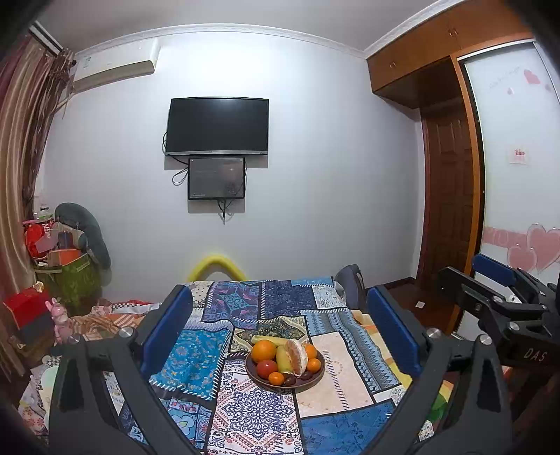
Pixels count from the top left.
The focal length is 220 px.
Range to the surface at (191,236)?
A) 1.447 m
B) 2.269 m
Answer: A) 1.447 m
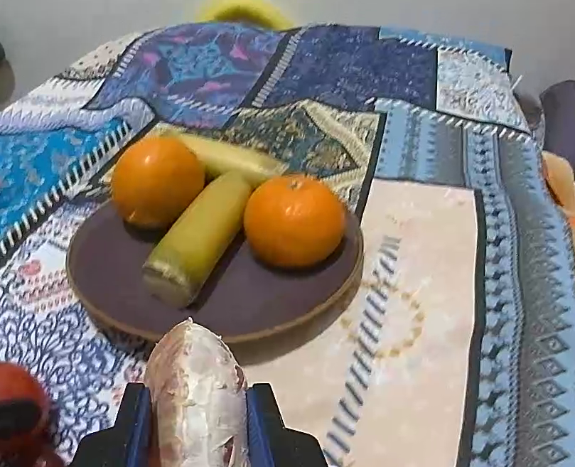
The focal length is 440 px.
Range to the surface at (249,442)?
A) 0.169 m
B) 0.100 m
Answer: B) 0.100 m
